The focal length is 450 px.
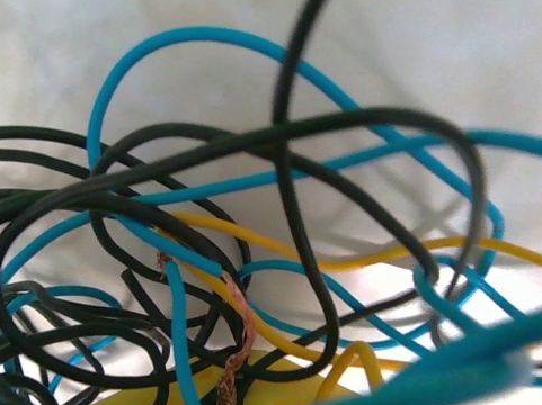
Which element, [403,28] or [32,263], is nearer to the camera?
[403,28]

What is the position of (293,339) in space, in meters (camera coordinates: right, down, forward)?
(0.005, 0.030, 0.098)

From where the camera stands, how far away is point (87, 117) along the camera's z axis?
0.080m

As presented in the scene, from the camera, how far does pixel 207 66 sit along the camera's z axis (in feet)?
0.246

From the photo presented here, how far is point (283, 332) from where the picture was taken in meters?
0.098

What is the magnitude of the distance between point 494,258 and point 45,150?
0.088 metres

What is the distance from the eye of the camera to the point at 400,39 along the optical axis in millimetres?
72

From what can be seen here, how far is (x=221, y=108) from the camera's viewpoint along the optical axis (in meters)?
0.078

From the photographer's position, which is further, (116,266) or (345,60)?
(116,266)

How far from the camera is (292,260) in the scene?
0.087m

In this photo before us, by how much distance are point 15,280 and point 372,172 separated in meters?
0.082

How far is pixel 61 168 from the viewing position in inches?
3.11

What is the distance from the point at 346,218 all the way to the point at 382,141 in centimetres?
1.6

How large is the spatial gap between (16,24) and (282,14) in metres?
0.046

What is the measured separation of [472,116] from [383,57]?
18mm

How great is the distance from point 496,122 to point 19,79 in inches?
3.28

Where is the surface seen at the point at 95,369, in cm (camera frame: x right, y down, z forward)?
(-4.3, 4.1, 10.4)

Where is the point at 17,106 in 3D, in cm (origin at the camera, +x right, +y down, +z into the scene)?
(-4.8, -1.8, 8.0)

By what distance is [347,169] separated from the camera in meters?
0.081

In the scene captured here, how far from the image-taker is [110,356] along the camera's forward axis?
10.6cm

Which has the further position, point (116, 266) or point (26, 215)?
point (116, 266)
